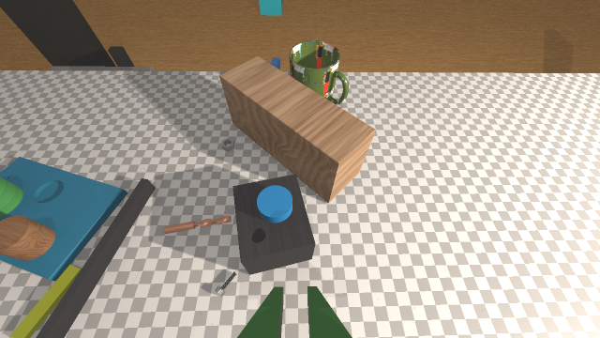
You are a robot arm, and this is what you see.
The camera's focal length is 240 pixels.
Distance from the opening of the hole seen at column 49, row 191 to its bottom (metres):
0.006
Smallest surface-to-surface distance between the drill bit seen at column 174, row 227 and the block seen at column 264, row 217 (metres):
0.016
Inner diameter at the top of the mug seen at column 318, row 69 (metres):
0.082
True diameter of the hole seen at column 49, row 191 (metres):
0.037
